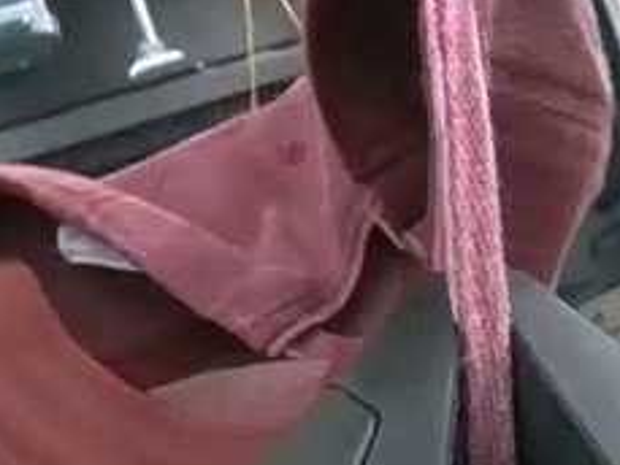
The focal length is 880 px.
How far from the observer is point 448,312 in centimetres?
9.1

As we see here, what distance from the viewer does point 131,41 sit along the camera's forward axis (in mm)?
5104

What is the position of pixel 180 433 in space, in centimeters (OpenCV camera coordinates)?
(-2.5, 4.0, 18.2)

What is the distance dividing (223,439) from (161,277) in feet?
0.126

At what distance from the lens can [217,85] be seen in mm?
5198

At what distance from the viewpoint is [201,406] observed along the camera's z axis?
0.187m

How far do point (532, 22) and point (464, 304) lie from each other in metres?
0.064

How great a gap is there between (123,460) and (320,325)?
0.047m

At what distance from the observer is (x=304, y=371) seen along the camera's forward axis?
183 mm

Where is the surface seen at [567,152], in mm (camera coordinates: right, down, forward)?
(45, -14, 149)

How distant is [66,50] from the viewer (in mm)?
5038

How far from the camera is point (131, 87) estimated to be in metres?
5.112

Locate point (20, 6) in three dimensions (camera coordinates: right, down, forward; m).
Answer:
(-1.560, -1.233, 4.877)

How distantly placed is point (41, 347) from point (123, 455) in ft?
0.108

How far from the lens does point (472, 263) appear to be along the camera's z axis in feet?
0.310

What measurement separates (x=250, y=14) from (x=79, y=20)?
96.3 cm

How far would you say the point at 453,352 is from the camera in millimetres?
82

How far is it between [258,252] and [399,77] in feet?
0.171
